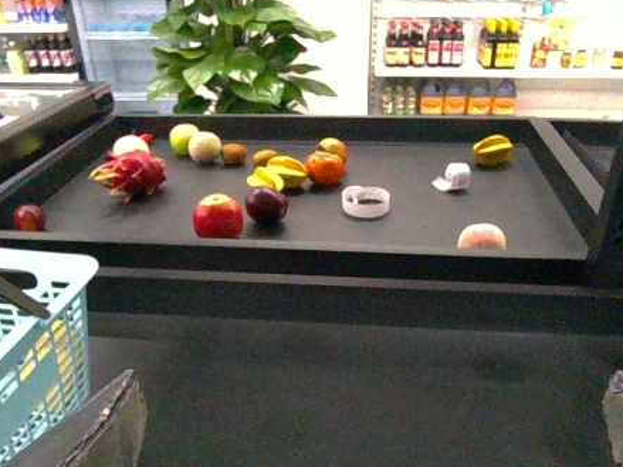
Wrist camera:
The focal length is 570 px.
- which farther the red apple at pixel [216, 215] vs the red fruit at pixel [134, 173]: red fruit
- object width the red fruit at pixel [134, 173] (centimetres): 13.1
